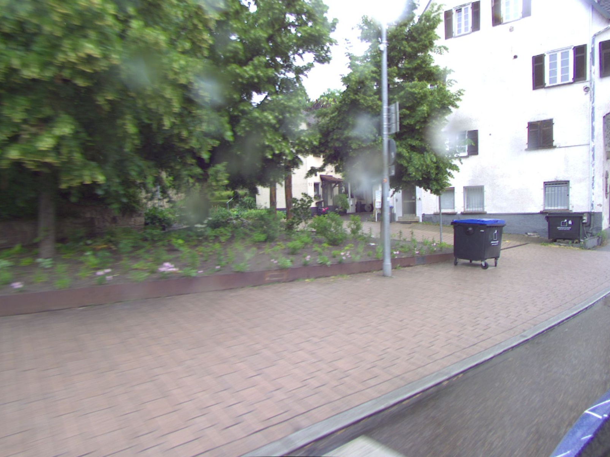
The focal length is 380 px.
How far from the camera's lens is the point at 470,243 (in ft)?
34.7

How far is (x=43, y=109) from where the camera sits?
5.08m

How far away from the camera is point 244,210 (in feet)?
83.9

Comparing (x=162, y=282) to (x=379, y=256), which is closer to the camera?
(x=162, y=282)

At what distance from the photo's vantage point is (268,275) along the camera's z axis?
736 cm

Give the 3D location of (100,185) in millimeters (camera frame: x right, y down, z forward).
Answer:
(-3234, -649, 5870)

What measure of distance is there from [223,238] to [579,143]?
1620 centimetres

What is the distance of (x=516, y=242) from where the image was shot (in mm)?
15562

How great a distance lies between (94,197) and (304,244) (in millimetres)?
11004

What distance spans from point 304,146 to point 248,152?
1.68 meters

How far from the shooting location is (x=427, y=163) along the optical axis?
36.5 feet

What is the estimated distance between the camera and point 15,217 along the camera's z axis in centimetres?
1030

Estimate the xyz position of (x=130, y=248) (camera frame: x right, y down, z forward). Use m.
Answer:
(-3.74, 0.42, 8.00)

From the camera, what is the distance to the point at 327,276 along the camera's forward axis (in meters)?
8.21

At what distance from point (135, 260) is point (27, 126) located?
2852 mm

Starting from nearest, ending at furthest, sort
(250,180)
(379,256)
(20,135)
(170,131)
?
(20,135) < (170,131) < (379,256) < (250,180)

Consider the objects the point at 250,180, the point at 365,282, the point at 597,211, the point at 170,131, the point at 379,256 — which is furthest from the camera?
the point at 597,211

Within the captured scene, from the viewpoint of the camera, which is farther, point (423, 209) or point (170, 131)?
point (423, 209)

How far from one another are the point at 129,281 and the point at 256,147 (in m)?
5.08

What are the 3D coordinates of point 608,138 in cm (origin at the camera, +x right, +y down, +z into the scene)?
(1305, -374, 1668)

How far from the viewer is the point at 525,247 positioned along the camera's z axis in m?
14.3

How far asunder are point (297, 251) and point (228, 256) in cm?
203

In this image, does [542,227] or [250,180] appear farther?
[542,227]
